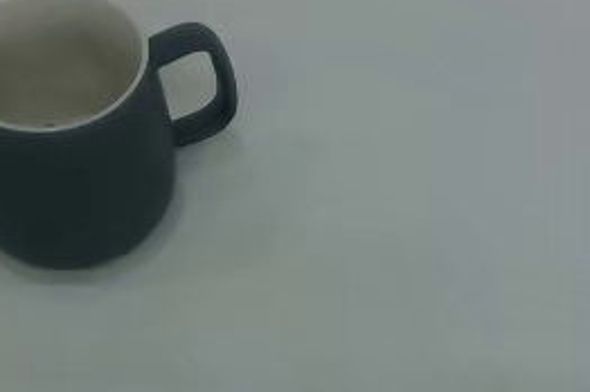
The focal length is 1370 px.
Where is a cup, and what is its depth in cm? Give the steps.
Position in the image: (66, 138)
Endpoints: (44, 267), (113, 6)
Size in the image = √((113 - 44)² + (267 - 6)²) = 270 px
Physical size ≈ 11.0 cm
Depth = focal length × physical size / size in the image = 1370 × 11.0 / 270 = 55.8 cm
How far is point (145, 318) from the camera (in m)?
0.57
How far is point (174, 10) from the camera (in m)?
0.66
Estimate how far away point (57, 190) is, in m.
0.53
